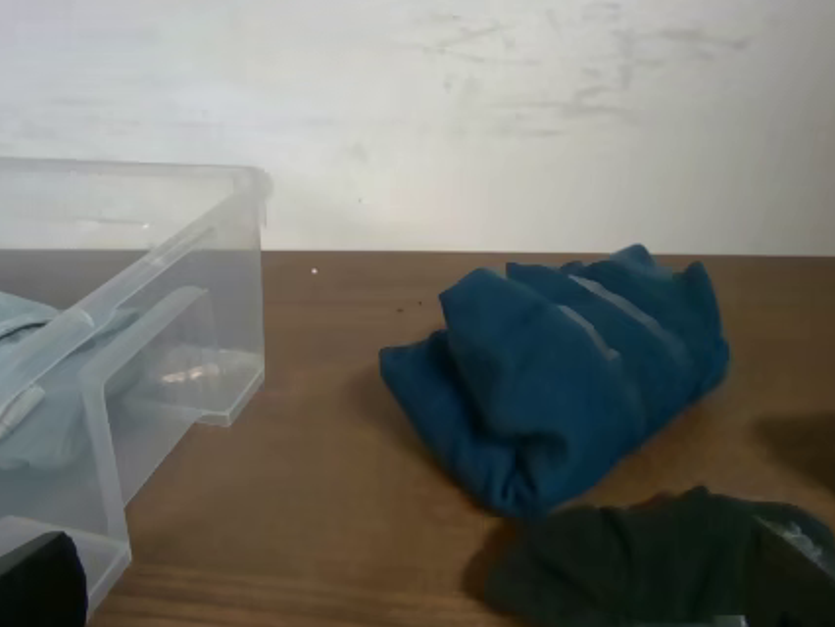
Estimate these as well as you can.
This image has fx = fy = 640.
Which side of the image has the blue garment at <579, 347> in it, left or right?
right
Should a rope on the black garment at <610, 569> be pulled rightwards to centre it in the frame?
no
Scanning sideways across the image, starting from which edge, right or left, would the blue garment at <579, 347> turn up sooner?
right
